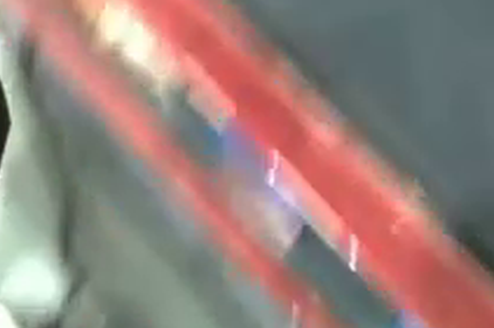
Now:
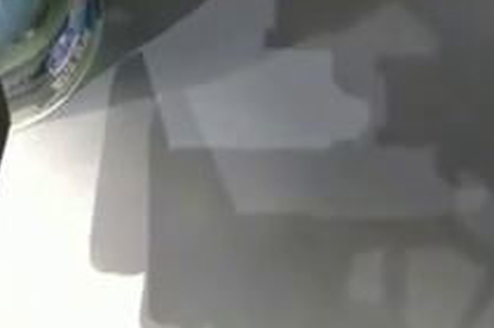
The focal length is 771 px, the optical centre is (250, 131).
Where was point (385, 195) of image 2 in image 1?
out of view
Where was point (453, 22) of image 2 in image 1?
out of view
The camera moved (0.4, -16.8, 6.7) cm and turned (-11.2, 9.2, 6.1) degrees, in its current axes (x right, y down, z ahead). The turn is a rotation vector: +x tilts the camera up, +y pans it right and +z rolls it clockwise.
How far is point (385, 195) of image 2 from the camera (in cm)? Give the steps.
In image 1: out of view, so can't triangulate
Depth by eye ≈ 22.7 cm
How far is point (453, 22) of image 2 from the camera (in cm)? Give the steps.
In image 1: out of view, so can't triangulate
Depth by eye ≈ 23.6 cm
